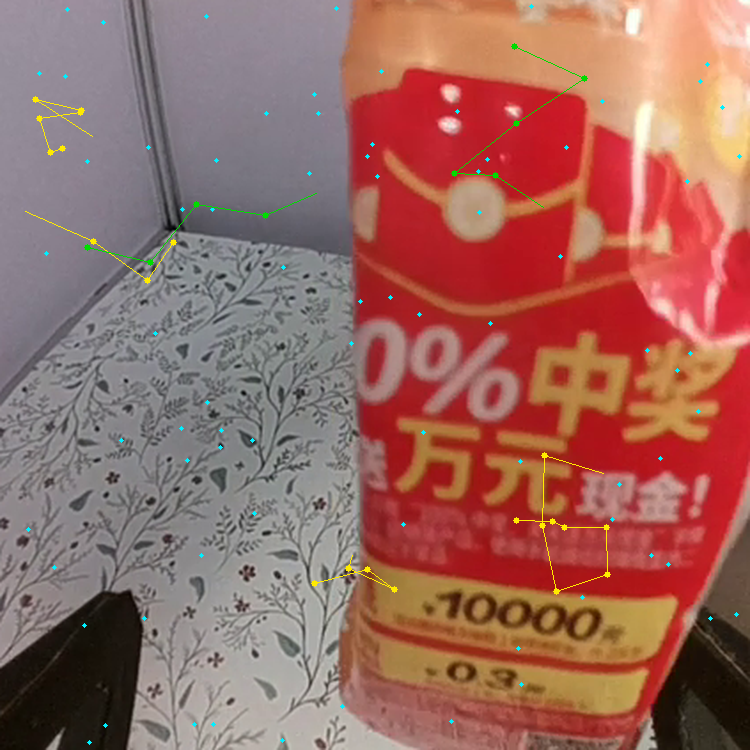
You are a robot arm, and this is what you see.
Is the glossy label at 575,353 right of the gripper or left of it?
Right
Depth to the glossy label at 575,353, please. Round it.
~0.04 m
